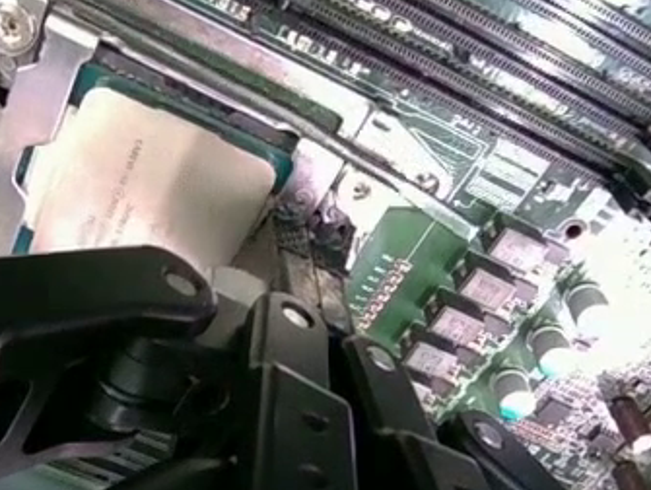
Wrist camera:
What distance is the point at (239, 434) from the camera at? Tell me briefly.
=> Looking through the camera, the point at (239, 434) is about 0.09 metres away.
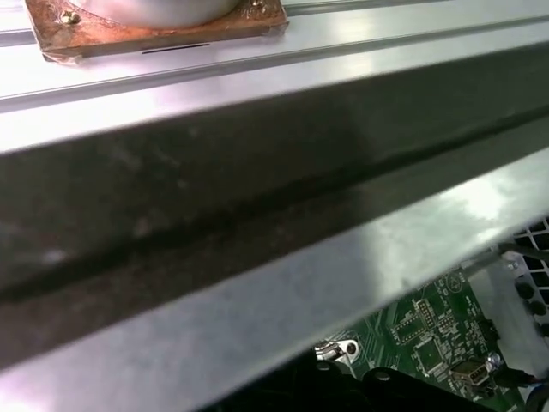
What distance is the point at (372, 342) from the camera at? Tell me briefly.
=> Looking through the camera, the point at (372, 342) is about 0.19 metres away.
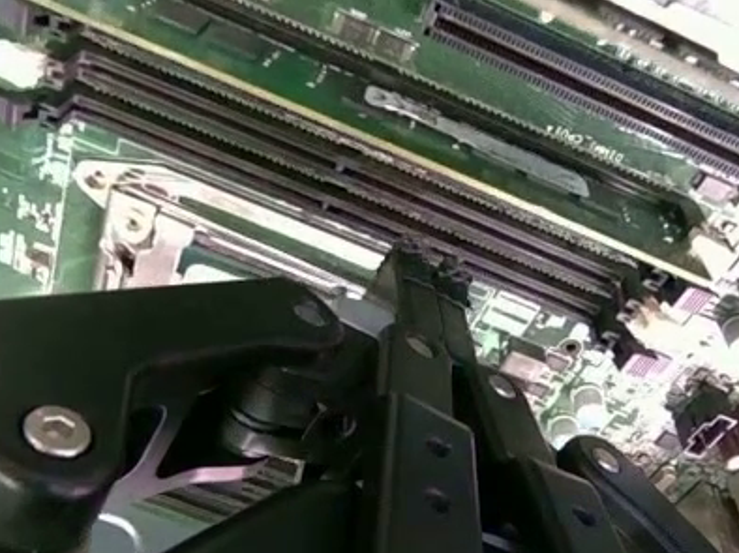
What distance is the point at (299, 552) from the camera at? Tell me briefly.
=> Looking through the camera, the point at (299, 552) is about 0.07 metres away.
